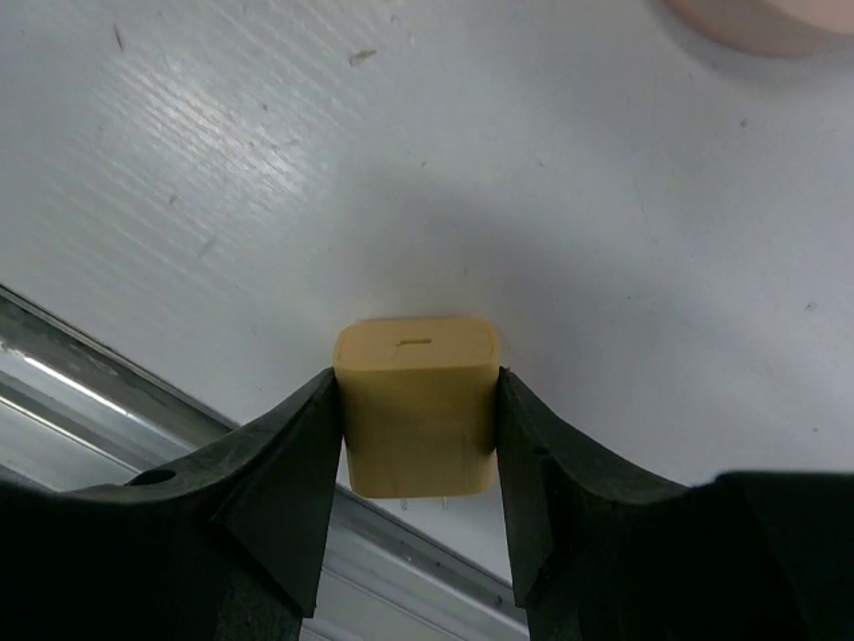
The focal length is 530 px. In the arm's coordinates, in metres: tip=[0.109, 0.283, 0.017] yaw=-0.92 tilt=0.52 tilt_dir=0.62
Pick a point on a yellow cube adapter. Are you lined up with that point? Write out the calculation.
Yellow cube adapter: pixel (416, 377)
Where the gripper would land: (419, 383)
Error right in the image ≈ 0.000 m
Error up in the image ≈ 0.010 m
Image right, in the arm's axes = (cos(yaw), sin(yaw)) = (cos(-0.92), sin(-0.92)) = (0.606, -0.796)
Image up, in the arm's axes = (-sin(yaw), cos(yaw)) = (0.796, 0.606)
Move = error right × image right + error up × image up = 0.000 × (0.606, -0.796) + 0.010 × (0.796, 0.606) = (0.008, 0.006) m
New position = tip + move = (0.109, 0.283) + (0.008, 0.006) = (0.117, 0.289) m
Distance to move = √(0.008² + 0.006²) = 0.010 m
Lined up (within 0.02 m)? 0.010 < 0.02, so yes
